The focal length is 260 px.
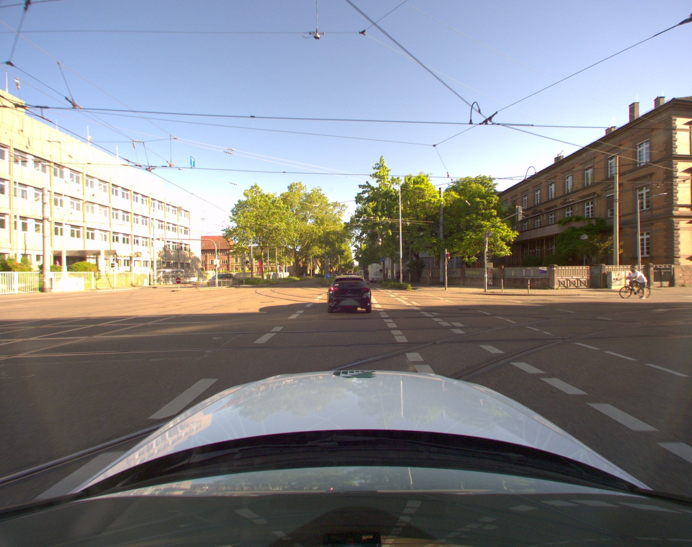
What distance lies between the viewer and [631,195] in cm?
2519

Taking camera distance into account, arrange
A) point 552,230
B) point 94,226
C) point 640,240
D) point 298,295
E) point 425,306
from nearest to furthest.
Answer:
point 425,306, point 298,295, point 640,240, point 552,230, point 94,226

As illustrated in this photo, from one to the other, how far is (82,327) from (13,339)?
1547 millimetres

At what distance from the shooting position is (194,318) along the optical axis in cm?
944

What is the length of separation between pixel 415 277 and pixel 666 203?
22.9 metres

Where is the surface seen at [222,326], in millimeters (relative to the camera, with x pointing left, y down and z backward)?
(3877, 1634, -7817)

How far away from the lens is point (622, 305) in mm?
10930

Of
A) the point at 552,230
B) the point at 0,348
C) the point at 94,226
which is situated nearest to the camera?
the point at 0,348

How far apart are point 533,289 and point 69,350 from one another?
24780 mm

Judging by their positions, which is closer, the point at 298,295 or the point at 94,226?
the point at 298,295

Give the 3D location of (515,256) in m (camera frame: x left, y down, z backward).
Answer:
(-25.00, -2.30, -39.28)

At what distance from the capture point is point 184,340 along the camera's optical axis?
628cm

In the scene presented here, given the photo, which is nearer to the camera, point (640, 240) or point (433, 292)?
point (433, 292)

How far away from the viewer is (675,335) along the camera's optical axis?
600cm

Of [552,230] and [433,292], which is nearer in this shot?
[433,292]

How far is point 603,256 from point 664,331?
27031mm

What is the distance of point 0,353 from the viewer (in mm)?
5559

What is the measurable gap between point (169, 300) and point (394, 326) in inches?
645

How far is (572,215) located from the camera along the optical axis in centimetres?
2802

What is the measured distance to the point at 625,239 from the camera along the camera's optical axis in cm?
2580

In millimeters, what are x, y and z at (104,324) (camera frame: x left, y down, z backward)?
(8442, 1758, -8862)

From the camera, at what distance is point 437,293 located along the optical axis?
704 inches

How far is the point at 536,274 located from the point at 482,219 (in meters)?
6.62
